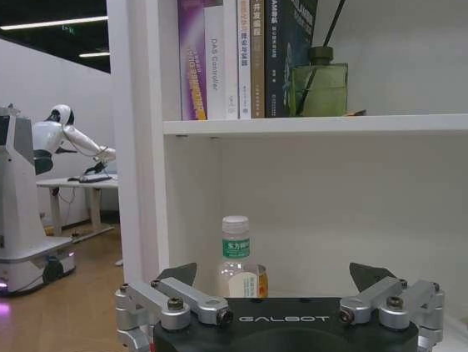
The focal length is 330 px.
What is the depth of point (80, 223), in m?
4.377
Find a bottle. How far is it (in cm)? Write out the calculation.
Location: (319, 84)
Opposite edges: (292, 81), (346, 81)
Apparent span = 346 - 292 = 54 px
Physical span ~ 8.4 cm
Depth = focal length * physical span / apparent span = 330 * 8.4 / 54 = 51.3 cm
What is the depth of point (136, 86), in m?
0.740
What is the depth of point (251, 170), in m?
0.689
